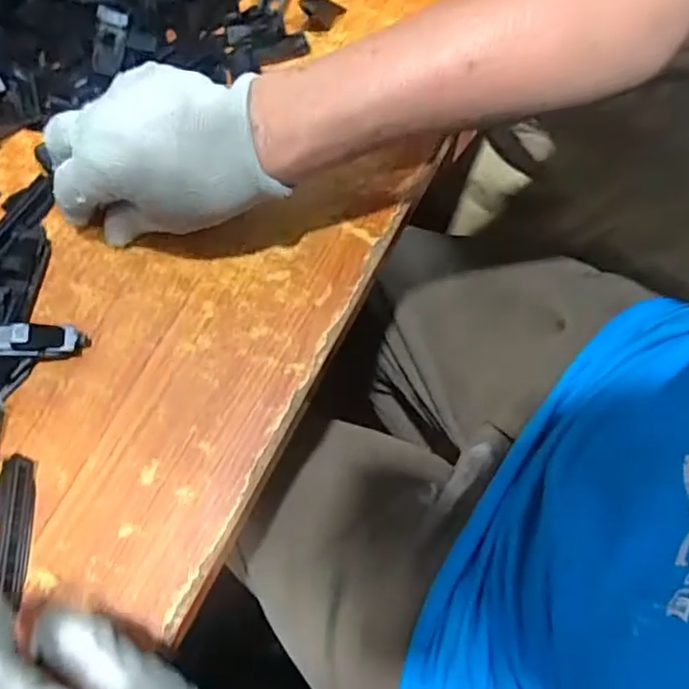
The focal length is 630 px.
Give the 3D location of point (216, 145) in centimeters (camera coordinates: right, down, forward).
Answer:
(-6.3, -9.8, 30.7)

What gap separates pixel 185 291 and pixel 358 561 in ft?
0.663

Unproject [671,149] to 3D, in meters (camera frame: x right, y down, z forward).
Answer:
(0.238, -0.142, 0.480)

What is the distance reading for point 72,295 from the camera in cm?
37.0

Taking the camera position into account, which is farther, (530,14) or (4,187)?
(4,187)

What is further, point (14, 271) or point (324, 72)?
point (14, 271)

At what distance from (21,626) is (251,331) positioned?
19.5 centimetres

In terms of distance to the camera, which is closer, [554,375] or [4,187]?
[4,187]

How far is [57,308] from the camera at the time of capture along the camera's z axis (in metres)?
0.368

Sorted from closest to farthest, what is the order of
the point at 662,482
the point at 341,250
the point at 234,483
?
the point at 662,482, the point at 234,483, the point at 341,250

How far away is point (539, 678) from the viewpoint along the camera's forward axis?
1.071 feet

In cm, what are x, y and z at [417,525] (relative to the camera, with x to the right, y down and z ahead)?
(4.7, 11.9, 41.3)

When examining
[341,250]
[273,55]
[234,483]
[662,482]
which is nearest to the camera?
[662,482]

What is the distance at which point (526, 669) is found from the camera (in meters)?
0.336

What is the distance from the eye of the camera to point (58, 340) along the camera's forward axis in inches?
13.58

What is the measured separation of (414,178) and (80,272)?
0.213 metres

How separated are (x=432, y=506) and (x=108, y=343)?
0.232 m

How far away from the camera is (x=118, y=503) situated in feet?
1.076

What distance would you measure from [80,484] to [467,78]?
0.286 m

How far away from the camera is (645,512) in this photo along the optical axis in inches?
11.55

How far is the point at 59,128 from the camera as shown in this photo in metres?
0.328

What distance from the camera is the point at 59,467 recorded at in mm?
333
